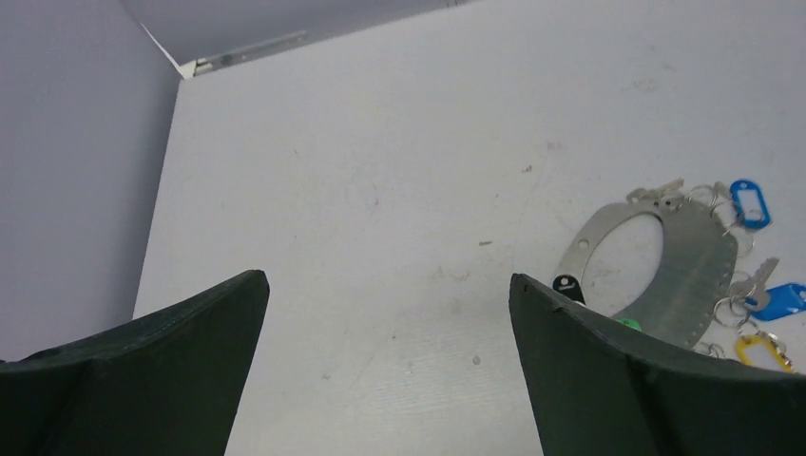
Query: Please find the distance between the blue tag at (745, 190) and the gripper's fingertips.
Result: around 381 mm
